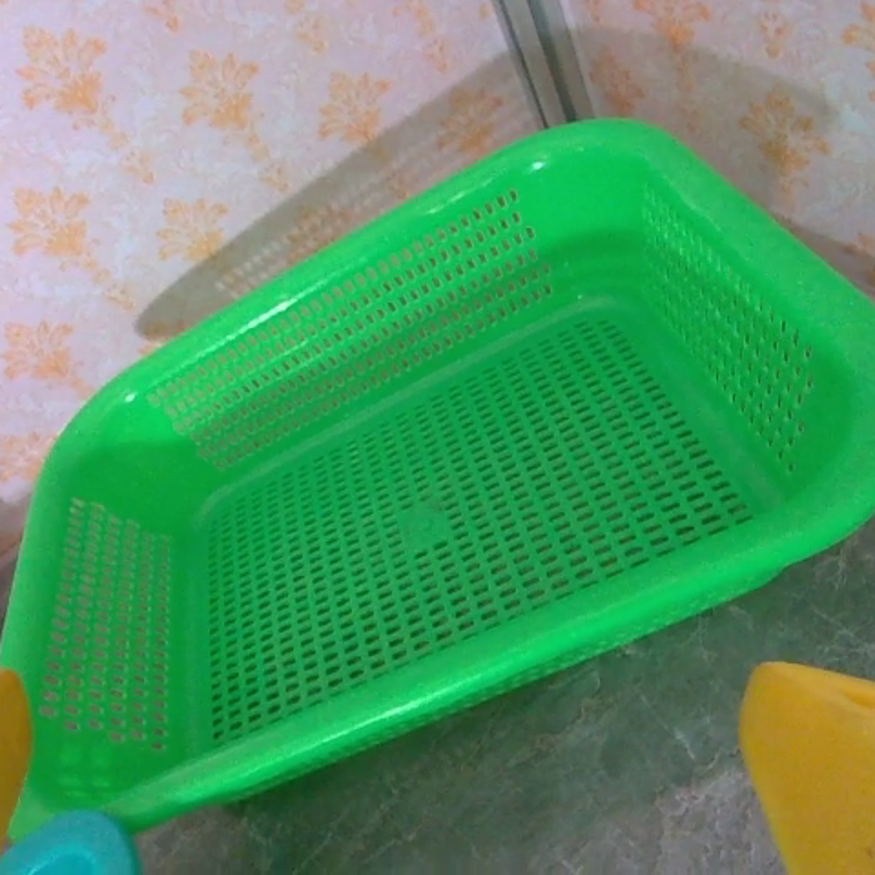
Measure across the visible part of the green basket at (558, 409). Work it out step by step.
Actual span ≈ 37.4 cm
Edge pixels: (6, 626), (843, 280)
Span in pixels = √((843 − 6)² + (626 − 280)²) = 906 px
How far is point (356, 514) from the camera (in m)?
0.399
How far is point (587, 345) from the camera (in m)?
0.394
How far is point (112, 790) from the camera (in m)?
0.305
